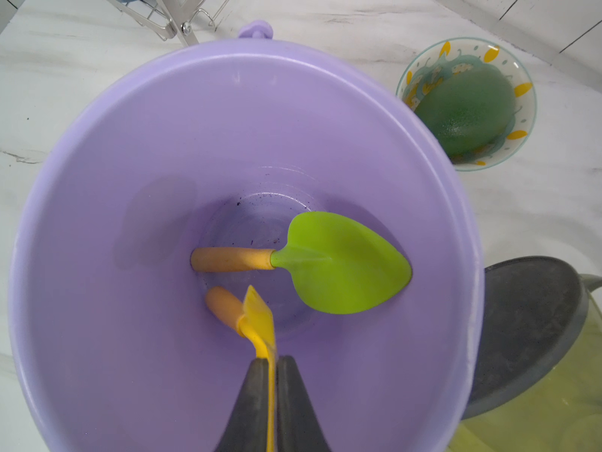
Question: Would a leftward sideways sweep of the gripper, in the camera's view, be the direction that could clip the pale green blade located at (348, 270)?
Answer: no

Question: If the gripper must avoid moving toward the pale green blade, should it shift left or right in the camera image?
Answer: left

